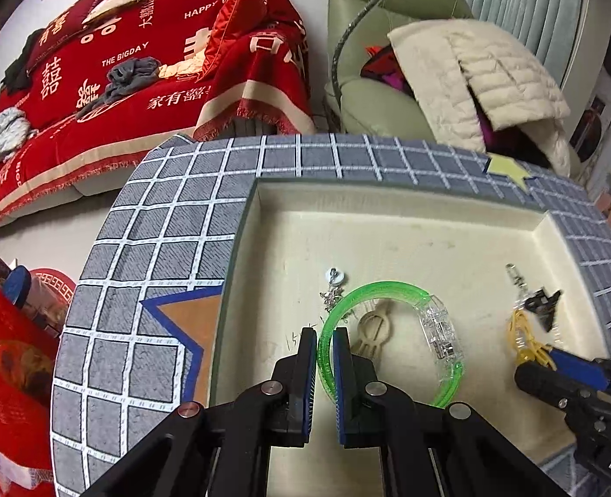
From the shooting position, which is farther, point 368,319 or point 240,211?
point 240,211

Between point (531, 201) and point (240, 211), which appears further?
point (531, 201)

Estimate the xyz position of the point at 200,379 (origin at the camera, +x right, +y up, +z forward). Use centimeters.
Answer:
(-6.3, -7.5, 13.6)

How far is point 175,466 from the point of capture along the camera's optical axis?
42 millimetres

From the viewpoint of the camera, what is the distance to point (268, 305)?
165 millimetres

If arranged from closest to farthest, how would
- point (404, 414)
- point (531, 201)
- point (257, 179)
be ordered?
point (404, 414) → point (257, 179) → point (531, 201)

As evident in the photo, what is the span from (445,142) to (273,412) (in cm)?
55.8

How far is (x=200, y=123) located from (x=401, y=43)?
23.57 inches

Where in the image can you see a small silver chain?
[333,293]

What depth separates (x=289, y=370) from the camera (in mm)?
90

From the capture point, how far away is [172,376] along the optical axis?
13.6 cm

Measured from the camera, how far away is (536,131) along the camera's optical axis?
44.8 centimetres

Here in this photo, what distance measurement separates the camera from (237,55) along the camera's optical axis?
0.577 meters

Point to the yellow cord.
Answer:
(525,343)

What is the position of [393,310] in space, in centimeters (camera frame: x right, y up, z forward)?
(5.6, -3.9, 16.3)

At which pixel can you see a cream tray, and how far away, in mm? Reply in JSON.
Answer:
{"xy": [409, 238], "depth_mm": 202}

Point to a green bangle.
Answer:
[392, 286]

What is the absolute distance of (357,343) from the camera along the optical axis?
0.146 metres

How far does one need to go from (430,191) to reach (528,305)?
0.124 m

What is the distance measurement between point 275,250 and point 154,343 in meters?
0.108

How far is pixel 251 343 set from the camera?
5.86 inches
